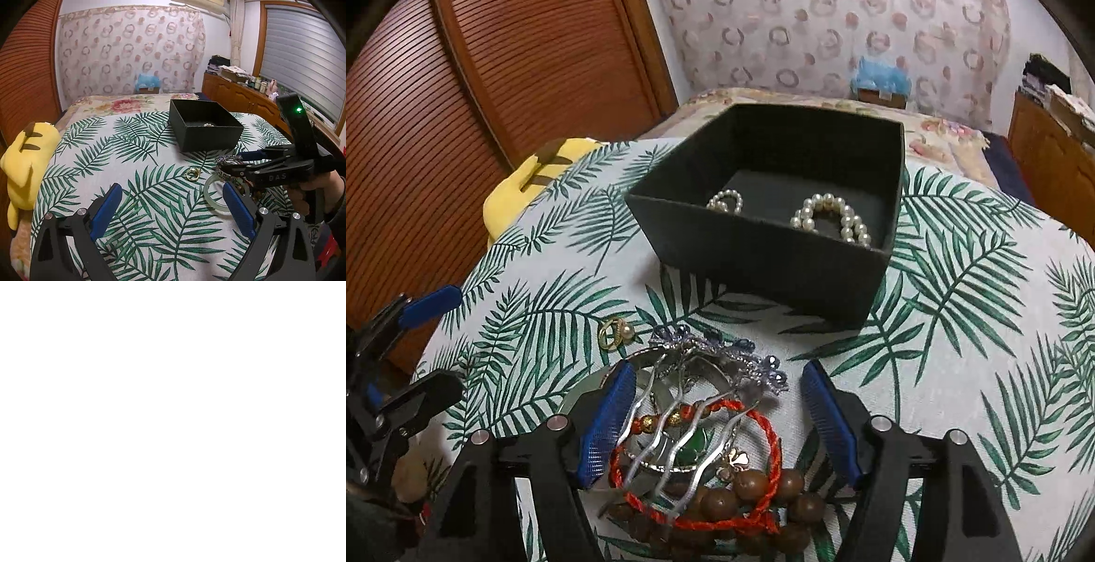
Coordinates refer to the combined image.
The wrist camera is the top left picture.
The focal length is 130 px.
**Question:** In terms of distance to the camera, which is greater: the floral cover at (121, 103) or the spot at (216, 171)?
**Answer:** the floral cover at (121, 103)

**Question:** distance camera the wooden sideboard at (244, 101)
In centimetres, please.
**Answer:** 140.8 cm

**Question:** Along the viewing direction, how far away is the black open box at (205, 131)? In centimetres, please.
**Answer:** 22.5 cm

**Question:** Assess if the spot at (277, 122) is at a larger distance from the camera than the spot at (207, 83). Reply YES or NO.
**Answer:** NO

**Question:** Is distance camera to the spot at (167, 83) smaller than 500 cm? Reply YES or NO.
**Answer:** YES

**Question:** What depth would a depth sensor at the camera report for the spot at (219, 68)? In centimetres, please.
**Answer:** 175.8 cm

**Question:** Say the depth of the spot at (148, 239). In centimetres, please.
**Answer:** 12.5 cm

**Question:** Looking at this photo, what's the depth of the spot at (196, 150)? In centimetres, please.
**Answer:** 25.1 cm

